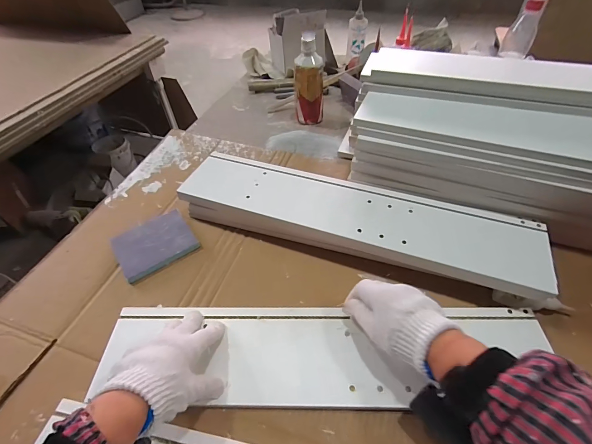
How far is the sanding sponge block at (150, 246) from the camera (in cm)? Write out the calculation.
Opposite edges: (117, 263), (189, 226)
Physical size ≈ 13.4 cm
Apparent size = √((189 - 117)² + (263 - 226)²) = 81 px
Focal length ≈ 310 px
Depth = focal length × physical size / apparent size = 310 × 13.4 / 81 = 51.3 cm
